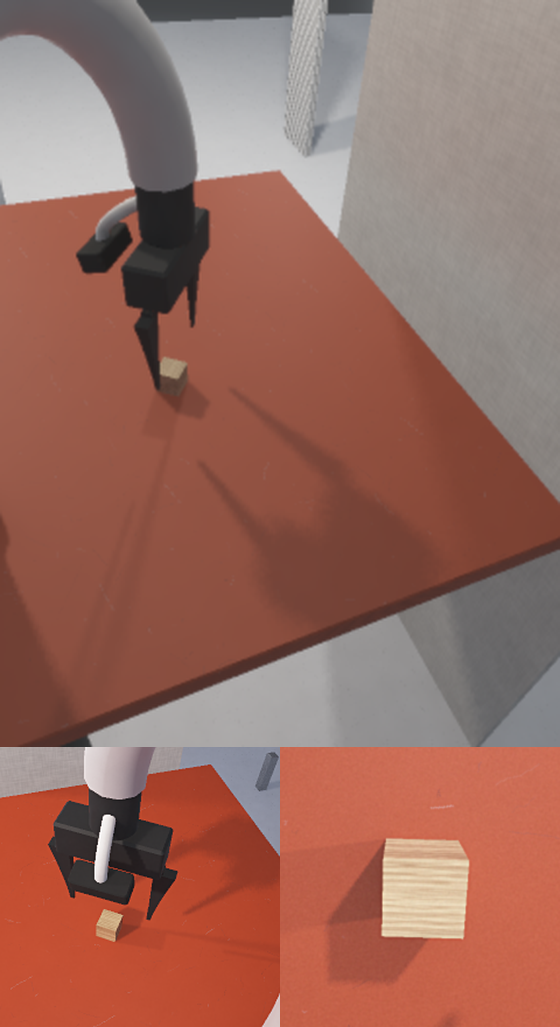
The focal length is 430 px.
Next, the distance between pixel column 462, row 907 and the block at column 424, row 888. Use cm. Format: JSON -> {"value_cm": 1.6}
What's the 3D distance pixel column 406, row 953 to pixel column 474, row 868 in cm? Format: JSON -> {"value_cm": 5.0}
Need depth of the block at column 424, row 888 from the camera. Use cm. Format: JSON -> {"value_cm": 15.7}
